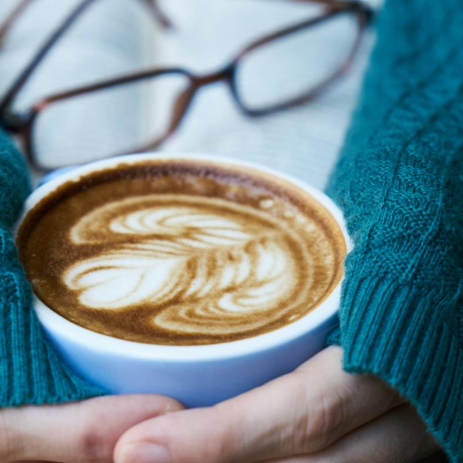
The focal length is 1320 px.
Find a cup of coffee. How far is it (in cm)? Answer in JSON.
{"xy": [182, 272], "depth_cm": 34.4}
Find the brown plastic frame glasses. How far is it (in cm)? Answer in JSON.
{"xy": [196, 83], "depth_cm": 48.0}
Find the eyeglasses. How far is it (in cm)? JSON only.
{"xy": [173, 90], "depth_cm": 50.2}
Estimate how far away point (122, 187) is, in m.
0.364
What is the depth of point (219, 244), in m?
0.353
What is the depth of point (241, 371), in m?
0.320
